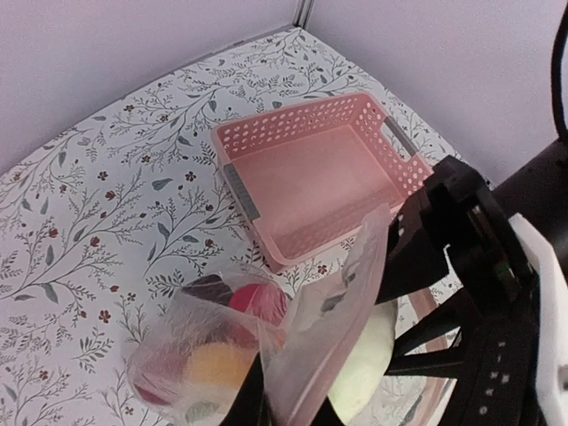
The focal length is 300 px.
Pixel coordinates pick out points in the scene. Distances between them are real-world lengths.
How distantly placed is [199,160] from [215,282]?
0.647 ft

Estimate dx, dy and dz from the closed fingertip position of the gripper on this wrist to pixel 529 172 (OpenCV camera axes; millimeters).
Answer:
(113, -68, 12)

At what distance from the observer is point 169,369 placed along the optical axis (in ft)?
0.879

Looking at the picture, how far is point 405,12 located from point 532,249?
2.198 ft

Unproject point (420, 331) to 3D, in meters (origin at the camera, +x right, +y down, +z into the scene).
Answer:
(0.076, 0.067, 0.144)

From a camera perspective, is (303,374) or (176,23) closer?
(303,374)

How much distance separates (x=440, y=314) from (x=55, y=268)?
445mm

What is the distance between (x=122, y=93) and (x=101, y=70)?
7.6 centimetres

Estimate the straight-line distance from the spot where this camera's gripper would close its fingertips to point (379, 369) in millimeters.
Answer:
65

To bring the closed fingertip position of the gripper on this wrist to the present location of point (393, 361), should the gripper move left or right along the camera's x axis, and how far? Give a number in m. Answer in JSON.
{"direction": "right", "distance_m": 0.060}

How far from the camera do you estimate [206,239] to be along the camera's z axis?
40.3 cm

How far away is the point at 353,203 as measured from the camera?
0.474 metres

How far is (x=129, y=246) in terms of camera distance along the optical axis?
1.229 feet

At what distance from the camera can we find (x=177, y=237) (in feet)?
1.298

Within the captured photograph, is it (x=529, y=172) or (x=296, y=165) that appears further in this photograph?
(x=296, y=165)

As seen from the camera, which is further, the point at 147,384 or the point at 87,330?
the point at 87,330

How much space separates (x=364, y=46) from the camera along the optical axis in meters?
0.672

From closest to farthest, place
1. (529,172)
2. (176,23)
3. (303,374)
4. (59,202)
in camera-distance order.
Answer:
(303,374) < (529,172) < (59,202) < (176,23)

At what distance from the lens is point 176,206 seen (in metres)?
0.415

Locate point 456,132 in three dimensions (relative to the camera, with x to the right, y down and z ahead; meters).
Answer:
(0.424, -0.185, 0.632)

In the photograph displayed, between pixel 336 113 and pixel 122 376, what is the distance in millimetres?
517

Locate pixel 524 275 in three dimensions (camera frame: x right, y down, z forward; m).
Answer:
(0.093, 0.025, 0.088)

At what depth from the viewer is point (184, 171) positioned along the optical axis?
0.443m

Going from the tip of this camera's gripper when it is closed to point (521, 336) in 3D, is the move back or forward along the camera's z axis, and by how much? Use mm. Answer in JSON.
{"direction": "back", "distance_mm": 37}

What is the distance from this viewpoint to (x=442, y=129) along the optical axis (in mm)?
655

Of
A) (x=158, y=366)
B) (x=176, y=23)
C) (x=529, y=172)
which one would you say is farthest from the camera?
(x=176, y=23)

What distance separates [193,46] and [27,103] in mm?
347
